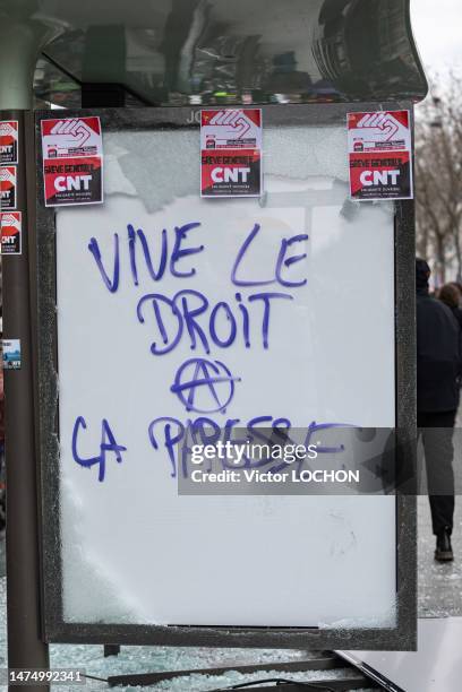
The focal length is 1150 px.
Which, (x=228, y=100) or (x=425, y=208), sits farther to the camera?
(x=425, y=208)

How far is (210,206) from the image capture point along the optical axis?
12.3 feet

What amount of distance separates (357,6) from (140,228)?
119 centimetres

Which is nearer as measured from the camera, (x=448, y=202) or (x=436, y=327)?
(x=436, y=327)

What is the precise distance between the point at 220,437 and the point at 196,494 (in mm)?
210

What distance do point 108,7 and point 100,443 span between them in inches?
58.5

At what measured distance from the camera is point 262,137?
3701mm

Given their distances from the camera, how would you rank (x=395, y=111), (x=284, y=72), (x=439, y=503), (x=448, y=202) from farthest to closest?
(x=448, y=202)
(x=439, y=503)
(x=284, y=72)
(x=395, y=111)

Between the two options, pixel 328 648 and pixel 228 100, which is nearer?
pixel 328 648

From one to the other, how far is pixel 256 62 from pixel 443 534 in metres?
3.48

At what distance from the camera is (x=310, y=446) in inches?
149

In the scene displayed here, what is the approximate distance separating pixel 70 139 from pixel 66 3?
0.45 m

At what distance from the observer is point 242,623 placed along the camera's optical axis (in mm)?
3816

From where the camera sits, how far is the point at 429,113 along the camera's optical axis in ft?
106

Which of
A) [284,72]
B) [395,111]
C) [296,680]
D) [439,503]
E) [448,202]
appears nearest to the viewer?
[395,111]

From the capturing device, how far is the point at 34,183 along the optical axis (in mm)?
3828

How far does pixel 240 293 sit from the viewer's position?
3781 mm

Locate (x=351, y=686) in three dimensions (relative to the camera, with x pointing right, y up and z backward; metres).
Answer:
(0.48, -1.35, -4.55)

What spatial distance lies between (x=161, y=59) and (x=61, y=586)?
7.46 ft

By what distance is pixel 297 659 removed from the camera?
15.9 ft

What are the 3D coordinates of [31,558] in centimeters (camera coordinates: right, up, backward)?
(-67, -71, -388)

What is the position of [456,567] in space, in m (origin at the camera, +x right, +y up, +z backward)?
(1.40, -1.37, -7.15)

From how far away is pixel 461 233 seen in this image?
150 feet
